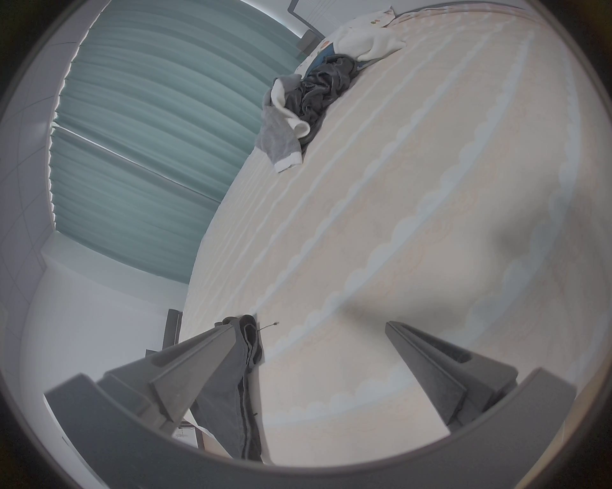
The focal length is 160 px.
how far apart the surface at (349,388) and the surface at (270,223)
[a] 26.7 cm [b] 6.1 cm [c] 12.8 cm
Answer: a
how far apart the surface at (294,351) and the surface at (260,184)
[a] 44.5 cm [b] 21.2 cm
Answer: a
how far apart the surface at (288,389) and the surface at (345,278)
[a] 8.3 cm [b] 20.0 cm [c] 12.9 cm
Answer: c
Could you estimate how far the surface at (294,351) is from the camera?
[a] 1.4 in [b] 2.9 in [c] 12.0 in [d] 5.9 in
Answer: d
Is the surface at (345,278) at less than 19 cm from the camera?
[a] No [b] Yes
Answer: b
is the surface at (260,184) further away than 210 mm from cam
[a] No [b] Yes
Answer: b
